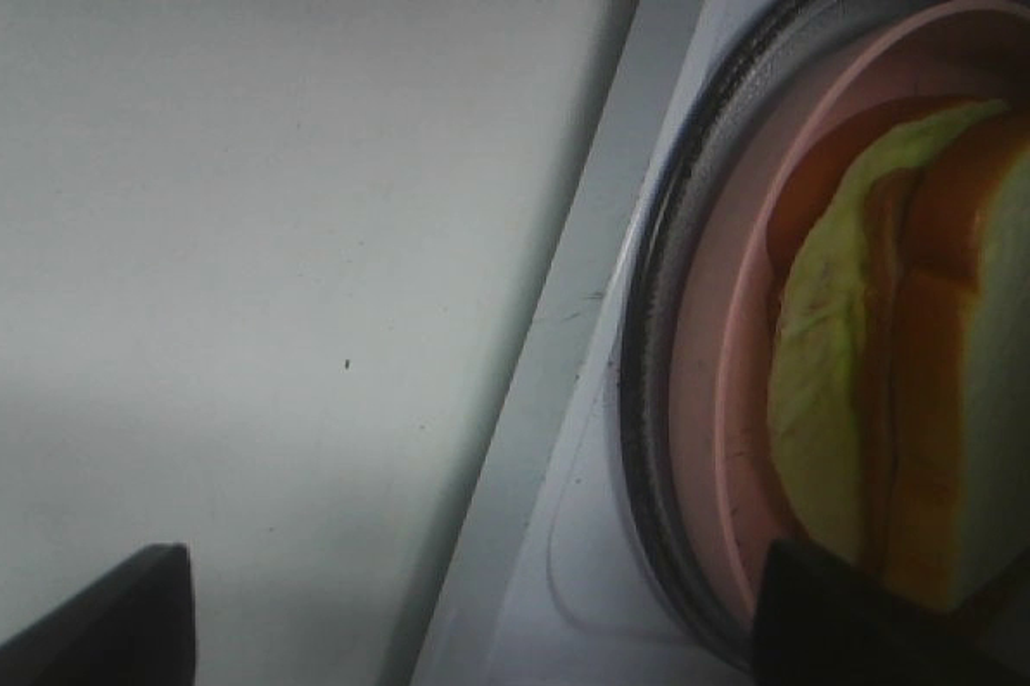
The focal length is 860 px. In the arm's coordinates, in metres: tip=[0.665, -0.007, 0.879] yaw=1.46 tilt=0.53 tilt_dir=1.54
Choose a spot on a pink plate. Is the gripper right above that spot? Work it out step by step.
Pink plate: at (963, 47)
Going straight down, the gripper lands at: (213, 359)
Gap right in the image ≈ 0.209 m
Gap up in the image ≈ 0.082 m
Image right, in the arm's axes = (cos(yaw), sin(yaw)) = (cos(1.46), sin(1.46)) = (0.111, 0.994)
Image up, in the arm's axes = (-sin(yaw), cos(yaw)) = (-0.994, 0.111)
Move = gap right × image right + gap up × image up = 0.209 × (0.111, 0.994) + 0.082 × (-0.994, 0.111) = (-0.058, 0.217) m
New position = tip + move = (0.665, -0.007) + (-0.058, 0.217) = (0.607, 0.210) m
Distance to move = √((-0.058)² + 0.217²) = 0.225 m
Lined up (within 0.02 m)? 0.225 ≥ 0.02, so no
